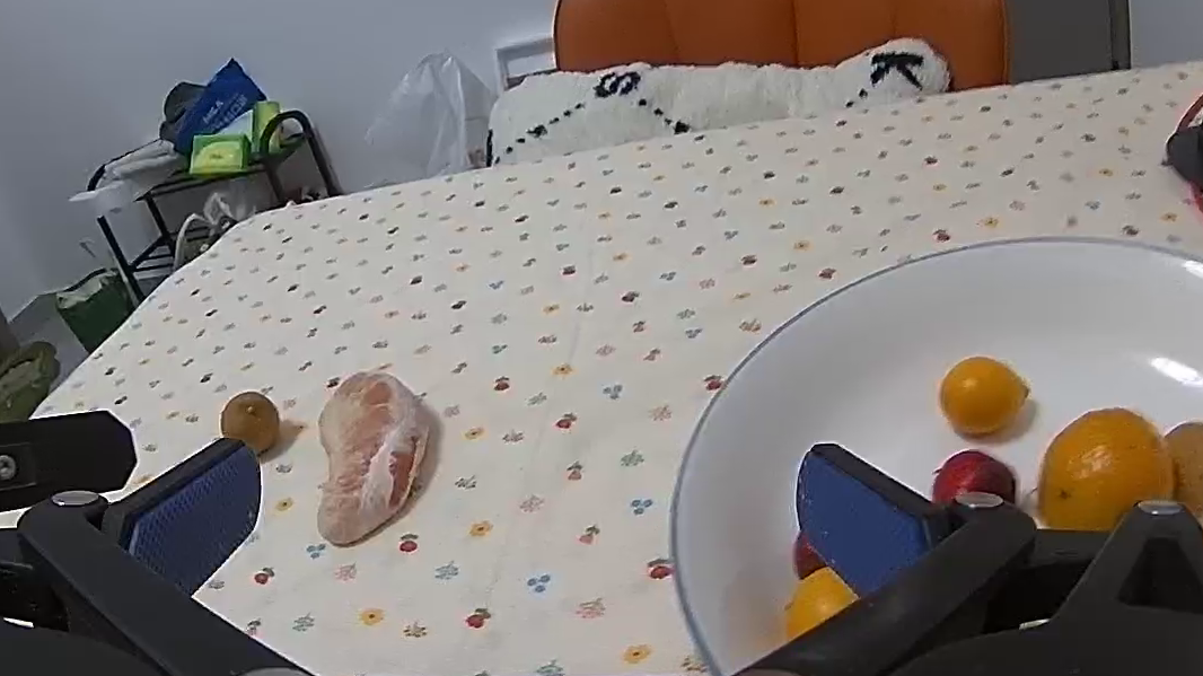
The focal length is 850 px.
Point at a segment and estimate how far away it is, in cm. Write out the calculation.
Location: (379, 456)
Edges: (325, 457), (430, 457)
Apparent size = 430 - 325 = 105 px
Real size ~ 4.0 cm
Depth = focal length * real size / apparent size = 850 * 4.0 / 105 = 32.4 cm
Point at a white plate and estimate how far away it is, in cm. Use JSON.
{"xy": [1099, 281], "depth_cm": 23.0}
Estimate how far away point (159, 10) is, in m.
1.942
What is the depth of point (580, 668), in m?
0.211
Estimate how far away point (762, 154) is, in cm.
46.9
